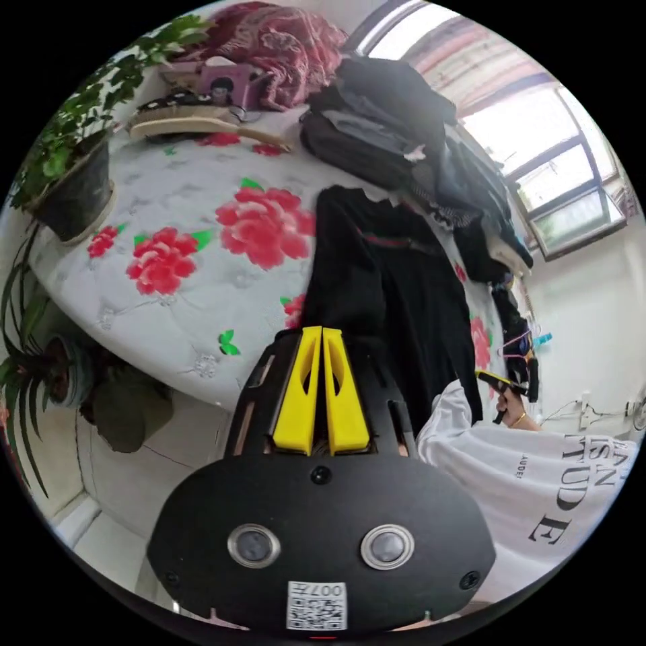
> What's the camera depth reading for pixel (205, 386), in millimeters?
Approx. 243 millimetres
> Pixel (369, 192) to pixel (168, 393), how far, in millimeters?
Approx. 1364 millimetres
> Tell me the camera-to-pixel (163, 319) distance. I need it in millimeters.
Approx. 228 millimetres
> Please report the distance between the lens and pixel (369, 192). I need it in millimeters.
Approx. 505 millimetres
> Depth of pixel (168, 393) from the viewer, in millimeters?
Approx. 830 millimetres
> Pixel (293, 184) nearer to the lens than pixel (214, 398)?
No
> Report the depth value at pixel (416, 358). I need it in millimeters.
Approx. 393 millimetres
